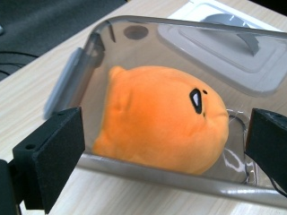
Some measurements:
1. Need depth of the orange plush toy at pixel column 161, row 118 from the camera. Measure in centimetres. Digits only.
17.2
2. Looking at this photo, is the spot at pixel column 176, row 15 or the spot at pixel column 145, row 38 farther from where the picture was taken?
spot at pixel column 176, row 15
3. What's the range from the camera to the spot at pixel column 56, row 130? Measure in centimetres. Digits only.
7.3
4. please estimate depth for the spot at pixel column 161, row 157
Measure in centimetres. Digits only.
17.2
